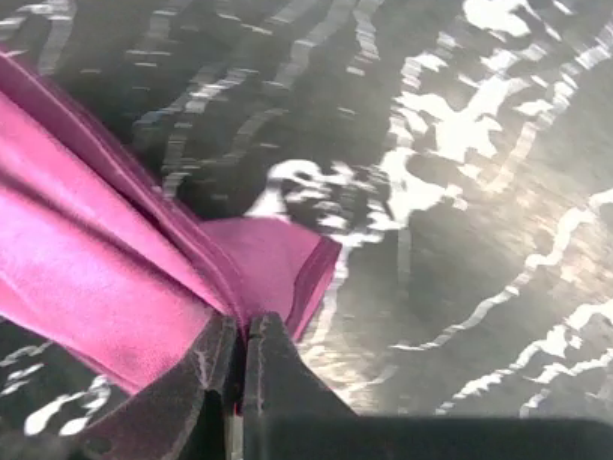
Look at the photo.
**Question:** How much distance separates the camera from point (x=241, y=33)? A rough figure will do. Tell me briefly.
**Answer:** Its depth is about 30 cm.

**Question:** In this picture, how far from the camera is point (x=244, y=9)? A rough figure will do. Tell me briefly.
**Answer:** Looks like 30 cm.

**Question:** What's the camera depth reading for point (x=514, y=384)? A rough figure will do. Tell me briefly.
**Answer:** Roughly 28 cm from the viewpoint.

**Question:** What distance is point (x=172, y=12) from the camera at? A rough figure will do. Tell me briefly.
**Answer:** Roughly 31 cm from the viewpoint.

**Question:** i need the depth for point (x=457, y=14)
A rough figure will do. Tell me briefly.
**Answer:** Its depth is about 28 cm.

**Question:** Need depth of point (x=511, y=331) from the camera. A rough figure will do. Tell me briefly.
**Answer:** Looks like 28 cm.

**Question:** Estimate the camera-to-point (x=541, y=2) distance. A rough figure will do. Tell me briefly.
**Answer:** Around 28 cm.

